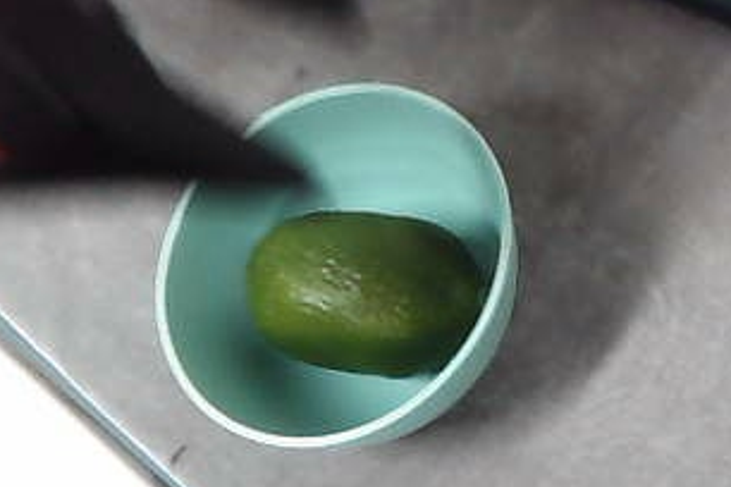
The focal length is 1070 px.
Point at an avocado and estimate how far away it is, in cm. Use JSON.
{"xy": [366, 292], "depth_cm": 33.0}
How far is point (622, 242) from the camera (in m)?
0.354
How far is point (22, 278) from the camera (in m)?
0.455
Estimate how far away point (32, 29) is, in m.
0.205
